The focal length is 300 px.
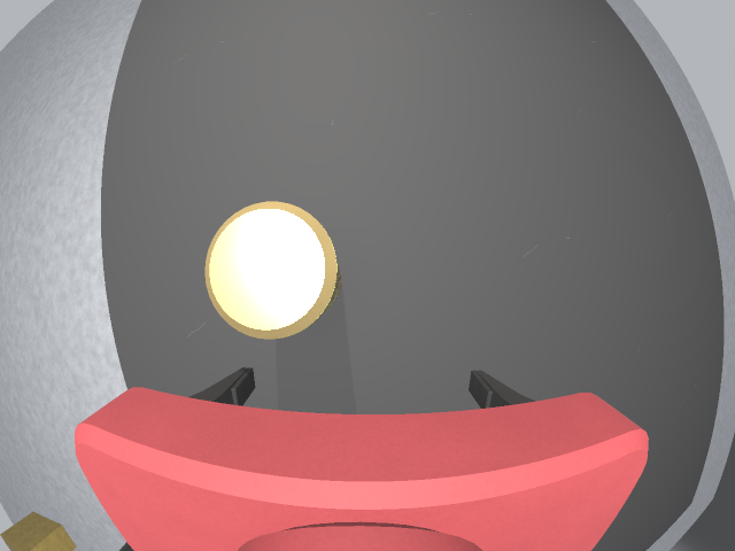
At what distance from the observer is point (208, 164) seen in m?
0.238

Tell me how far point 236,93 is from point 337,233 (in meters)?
0.183

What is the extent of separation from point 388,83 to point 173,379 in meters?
0.347

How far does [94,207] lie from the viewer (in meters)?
1.044

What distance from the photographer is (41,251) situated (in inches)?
39.18

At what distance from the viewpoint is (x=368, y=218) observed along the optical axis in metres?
0.245

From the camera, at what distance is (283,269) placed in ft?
0.346

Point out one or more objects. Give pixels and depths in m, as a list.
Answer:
- can (271, 270): 0.105 m

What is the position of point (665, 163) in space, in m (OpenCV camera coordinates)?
(0.476, -0.179, 0.287)

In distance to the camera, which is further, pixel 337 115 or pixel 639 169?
pixel 639 169

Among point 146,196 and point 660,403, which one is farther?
point 660,403

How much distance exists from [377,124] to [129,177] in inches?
10.14

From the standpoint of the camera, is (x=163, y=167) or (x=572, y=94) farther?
(x=572, y=94)

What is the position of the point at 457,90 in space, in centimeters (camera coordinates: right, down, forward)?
(9.3, -19.1, 26.0)

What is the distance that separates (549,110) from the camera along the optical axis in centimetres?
26.9

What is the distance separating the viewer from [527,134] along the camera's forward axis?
0.864 ft

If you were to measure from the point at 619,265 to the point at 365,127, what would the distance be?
1.047ft

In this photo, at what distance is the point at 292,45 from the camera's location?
0.823 feet
